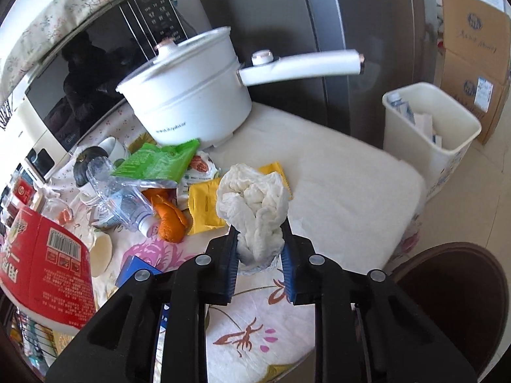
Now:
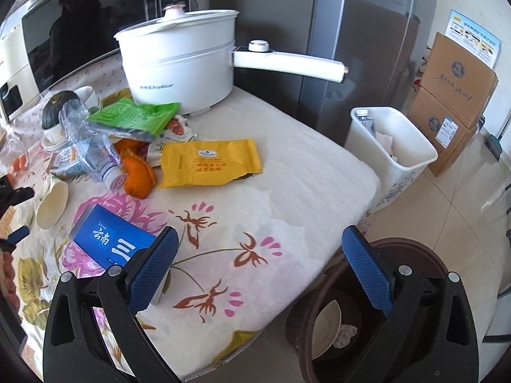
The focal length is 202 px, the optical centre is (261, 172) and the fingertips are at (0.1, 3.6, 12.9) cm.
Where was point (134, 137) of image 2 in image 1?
[159, 185]
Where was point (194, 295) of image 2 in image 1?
[231, 333]
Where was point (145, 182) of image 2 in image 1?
[178, 227]
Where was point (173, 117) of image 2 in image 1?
[194, 155]
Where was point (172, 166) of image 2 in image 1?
[198, 209]
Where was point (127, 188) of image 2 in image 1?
[161, 235]
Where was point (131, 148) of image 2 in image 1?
[160, 194]
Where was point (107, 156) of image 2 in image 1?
[140, 205]
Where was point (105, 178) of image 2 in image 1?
[140, 227]
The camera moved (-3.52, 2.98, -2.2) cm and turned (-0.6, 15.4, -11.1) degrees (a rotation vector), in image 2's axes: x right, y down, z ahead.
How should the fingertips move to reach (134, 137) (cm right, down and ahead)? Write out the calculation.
Same point in image 1: (159, 185)
Lens distortion: too large to triangulate
Estimated depth ≈ 23.4 cm
Right of the camera ≈ -17.4 cm
Down from the camera ≈ -4.9 cm
Offset = (right, down, depth) - fingertips = (-17.4, -4.9, 23.4) - (0.1, 3.6, 12.9) = (-17.5, -8.5, 10.5) cm
Between the fingers? no
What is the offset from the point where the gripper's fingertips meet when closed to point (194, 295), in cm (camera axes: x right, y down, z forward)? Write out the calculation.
Same point in image 1: (231, 333)
Lens distortion: too large to triangulate
Estimated depth ≈ 16.1 cm
Right of the camera ≈ -6.5 cm
Down from the camera ≈ 11.9 cm
Offset = (right, down, depth) - fingertips = (-6.5, 11.9, 16.1) - (0.1, 3.6, 12.9) = (-6.6, 8.3, 3.2) cm
Between the fingers? no
